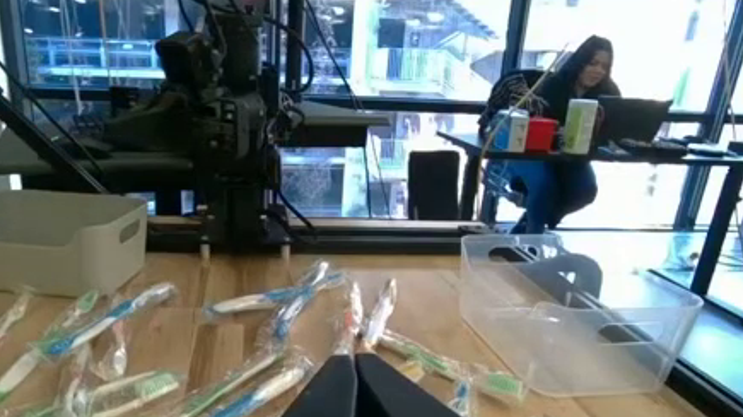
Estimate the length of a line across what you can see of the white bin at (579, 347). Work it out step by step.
True span ≈ 20.0 cm
Opposite edges: (461, 280), (672, 364)
Apparent span = sqrt((672 - 461)^2 + (364 - 280)^2) = 227 px
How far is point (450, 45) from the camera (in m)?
3.609
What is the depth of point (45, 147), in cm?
68.6
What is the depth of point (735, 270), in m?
3.460
